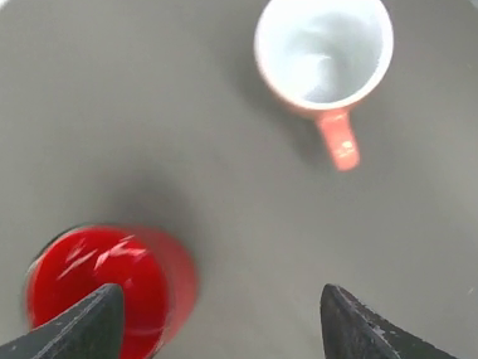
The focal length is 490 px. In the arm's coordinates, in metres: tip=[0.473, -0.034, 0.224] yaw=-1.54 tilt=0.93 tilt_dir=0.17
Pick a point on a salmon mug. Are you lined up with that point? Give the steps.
Salmon mug: pixel (325, 40)
Where the gripper would land, going straight down: (274, 268)
Offset right in the image ~ 0.033 m
Offset up in the image ~ 0.124 m
Image right, in the arm's axes = (cos(yaw), sin(yaw)) = (cos(-1.54), sin(-1.54)) = (0.031, -1.000)
Image up, in the arm's axes = (-sin(yaw), cos(yaw)) = (1.000, 0.031)
Move = offset right * image right + offset up * image up = 0.033 * (0.031, -1.000) + 0.124 * (1.000, 0.031) = (0.125, -0.029) m
Goal = tip + move = (0.473, -0.034) + (0.125, -0.029) = (0.598, -0.063) m
Length of the move = sqrt(0.125**2 + (-0.029)**2) = 0.128 m
Lined up (within 0.02 m)? 0.128 >= 0.02, so no
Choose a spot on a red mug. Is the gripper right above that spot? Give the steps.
Red mug: pixel (146, 299)
Where the gripper would land, going straight down: (274, 268)
Offset right in the image ~ -0.068 m
Offset up in the image ~ -0.016 m
Image right, in the arm's axes = (cos(yaw), sin(yaw)) = (cos(-1.54), sin(-1.54)) = (0.031, -1.000)
Image up, in the arm's axes = (-sin(yaw), cos(yaw)) = (1.000, 0.031)
Move = offset right * image right + offset up * image up = -0.068 * (0.031, -1.000) + (-0.016) * (1.000, 0.031) = (-0.018, 0.068) m
Goal = tip + move = (0.473, -0.034) + (-0.018, 0.068) = (0.455, 0.034) m
Length of the move = sqrt((-0.018)**2 + 0.068**2) = 0.070 m
Lined up (within 0.02 m)? 0.070 >= 0.02, so no
